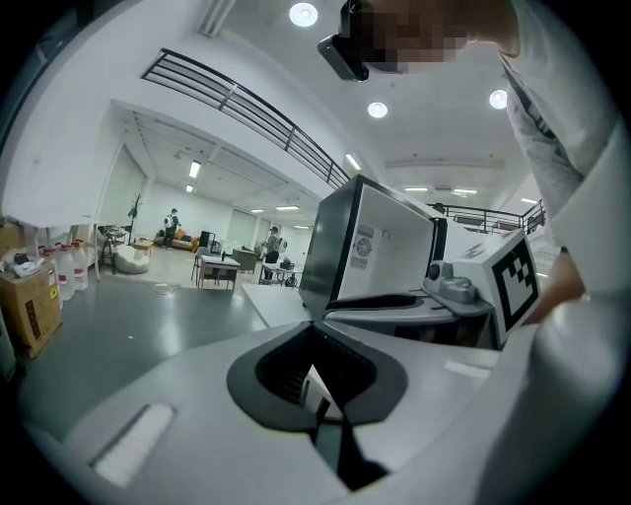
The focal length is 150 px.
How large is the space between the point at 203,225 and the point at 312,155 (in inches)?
226.38

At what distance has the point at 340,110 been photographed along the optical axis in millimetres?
3742

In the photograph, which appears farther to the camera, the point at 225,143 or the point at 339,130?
the point at 339,130

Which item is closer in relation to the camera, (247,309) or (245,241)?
(247,309)

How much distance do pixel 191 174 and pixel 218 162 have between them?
0.92 meters

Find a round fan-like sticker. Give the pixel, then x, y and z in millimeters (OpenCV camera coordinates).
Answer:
(365, 245), at (244, -11, 650)

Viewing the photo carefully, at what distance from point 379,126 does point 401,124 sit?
81.8 centimetres

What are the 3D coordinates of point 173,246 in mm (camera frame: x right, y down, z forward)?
(-6203, -57, 5241)

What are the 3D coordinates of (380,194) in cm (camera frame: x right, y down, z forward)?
(21.7, -16.7, 43.1)

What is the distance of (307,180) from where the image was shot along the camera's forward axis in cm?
331.5

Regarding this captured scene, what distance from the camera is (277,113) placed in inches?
100.09

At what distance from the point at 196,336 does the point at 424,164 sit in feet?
28.30

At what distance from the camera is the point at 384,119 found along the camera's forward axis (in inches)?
152.51

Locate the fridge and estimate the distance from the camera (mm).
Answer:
(389, 247), 695 mm

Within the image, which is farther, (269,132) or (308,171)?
(308,171)

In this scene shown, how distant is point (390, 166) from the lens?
6.14 m

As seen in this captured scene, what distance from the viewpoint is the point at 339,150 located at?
445.7 centimetres

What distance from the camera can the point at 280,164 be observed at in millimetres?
2721

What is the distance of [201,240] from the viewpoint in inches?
238.77

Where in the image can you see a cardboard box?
[30, 306]
